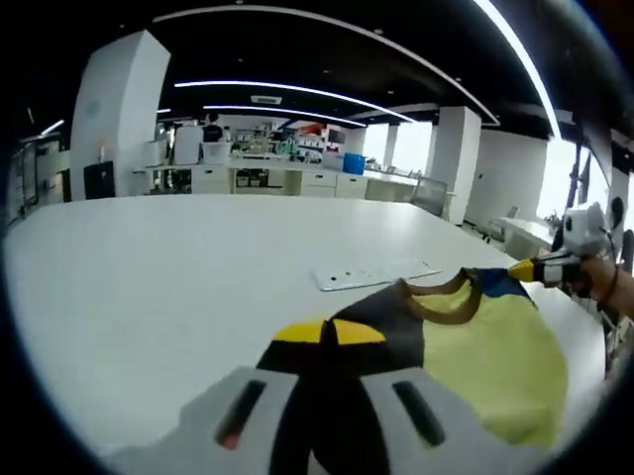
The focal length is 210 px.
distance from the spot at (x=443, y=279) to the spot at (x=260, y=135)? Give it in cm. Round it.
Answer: 600
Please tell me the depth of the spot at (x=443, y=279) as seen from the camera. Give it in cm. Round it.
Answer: 39
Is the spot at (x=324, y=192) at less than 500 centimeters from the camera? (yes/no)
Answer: Yes
